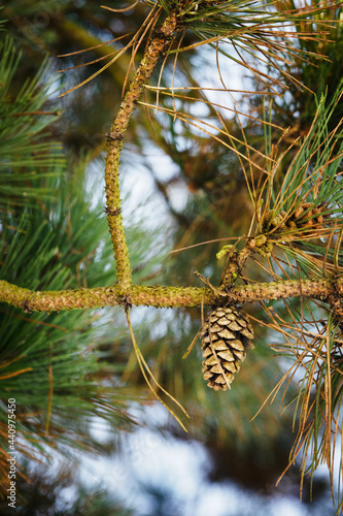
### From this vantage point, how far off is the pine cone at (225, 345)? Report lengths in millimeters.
427 mm from the camera.

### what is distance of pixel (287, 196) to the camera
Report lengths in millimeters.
I'd say 438 mm.

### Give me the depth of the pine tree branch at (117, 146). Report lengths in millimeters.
Its depth is about 391 mm.

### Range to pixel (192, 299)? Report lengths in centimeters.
It's roughly 41.2 cm from the lens.

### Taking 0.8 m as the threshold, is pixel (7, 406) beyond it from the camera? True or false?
false

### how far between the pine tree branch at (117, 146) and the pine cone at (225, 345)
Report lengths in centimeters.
Around 14.9 cm, point to point.

